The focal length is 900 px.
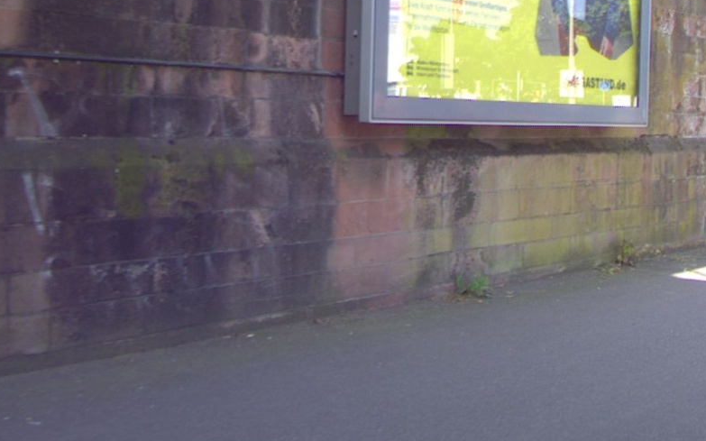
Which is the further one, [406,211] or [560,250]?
[560,250]

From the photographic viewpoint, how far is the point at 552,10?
754 centimetres

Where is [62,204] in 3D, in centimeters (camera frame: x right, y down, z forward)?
(-155, -8, 466)

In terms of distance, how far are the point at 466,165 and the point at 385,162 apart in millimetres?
940

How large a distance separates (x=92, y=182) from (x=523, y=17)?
3.98 meters

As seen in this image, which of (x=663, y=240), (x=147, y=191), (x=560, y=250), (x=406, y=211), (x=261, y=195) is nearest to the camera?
(x=147, y=191)

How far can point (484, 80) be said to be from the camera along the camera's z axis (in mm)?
6998

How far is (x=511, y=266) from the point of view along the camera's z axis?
7732mm

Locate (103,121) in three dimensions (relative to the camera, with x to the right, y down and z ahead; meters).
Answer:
(-1.40, -0.53, 4.89)

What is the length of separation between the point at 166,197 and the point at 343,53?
1.78 meters

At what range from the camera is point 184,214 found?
5.26 meters

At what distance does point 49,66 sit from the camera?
4.63 meters

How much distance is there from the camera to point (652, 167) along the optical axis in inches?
371

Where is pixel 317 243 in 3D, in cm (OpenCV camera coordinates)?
(-24, 14, 608)

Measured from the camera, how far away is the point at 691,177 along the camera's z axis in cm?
1009

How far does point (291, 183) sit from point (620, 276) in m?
3.69

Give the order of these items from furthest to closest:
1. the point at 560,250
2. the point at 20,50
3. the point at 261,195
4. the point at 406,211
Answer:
the point at 560,250 > the point at 406,211 > the point at 261,195 > the point at 20,50

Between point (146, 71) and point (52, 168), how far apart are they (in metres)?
0.83

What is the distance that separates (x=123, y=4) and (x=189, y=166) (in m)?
0.99

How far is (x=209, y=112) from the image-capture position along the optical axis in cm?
544

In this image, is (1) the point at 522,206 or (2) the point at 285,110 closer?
(2) the point at 285,110

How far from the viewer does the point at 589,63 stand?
318 inches

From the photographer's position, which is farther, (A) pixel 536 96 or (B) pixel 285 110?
(A) pixel 536 96
